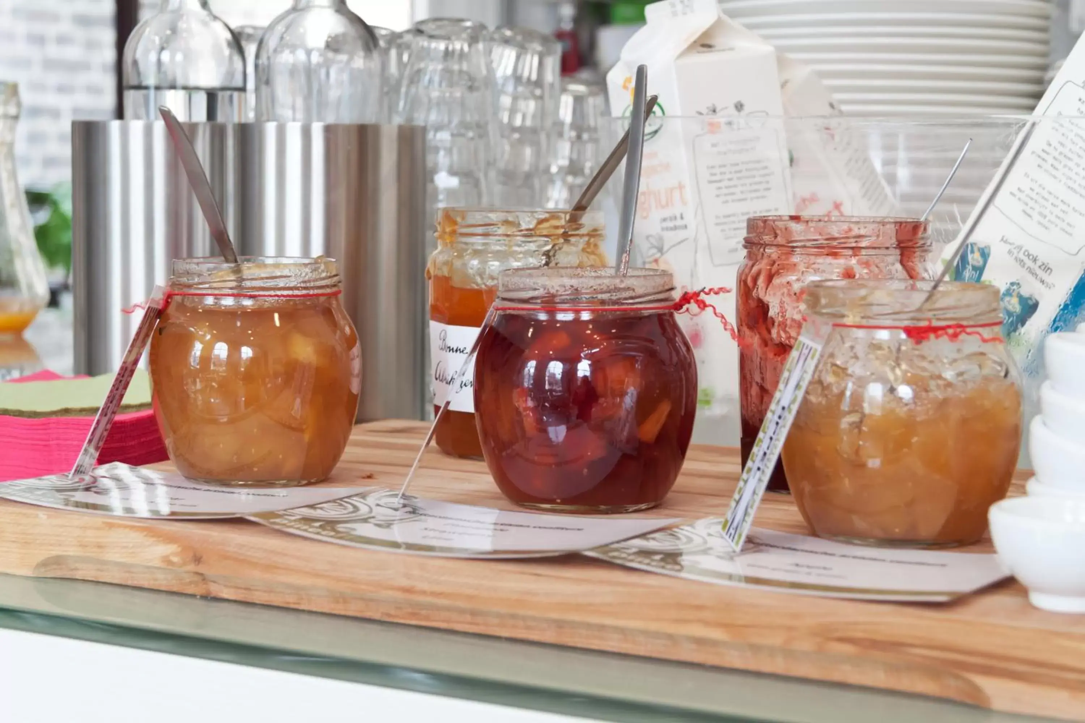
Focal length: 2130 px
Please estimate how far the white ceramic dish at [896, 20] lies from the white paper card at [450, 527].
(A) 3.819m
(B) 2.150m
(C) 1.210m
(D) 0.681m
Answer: D
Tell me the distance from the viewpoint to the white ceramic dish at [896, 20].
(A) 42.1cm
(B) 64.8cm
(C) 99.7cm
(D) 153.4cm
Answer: D
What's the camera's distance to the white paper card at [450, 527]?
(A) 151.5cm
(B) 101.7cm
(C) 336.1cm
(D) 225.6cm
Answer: B
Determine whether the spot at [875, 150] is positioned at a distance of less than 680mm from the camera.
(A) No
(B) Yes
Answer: A
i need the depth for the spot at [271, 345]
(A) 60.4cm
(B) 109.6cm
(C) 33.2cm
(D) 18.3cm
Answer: B
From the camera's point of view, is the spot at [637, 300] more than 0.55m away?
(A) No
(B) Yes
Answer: B
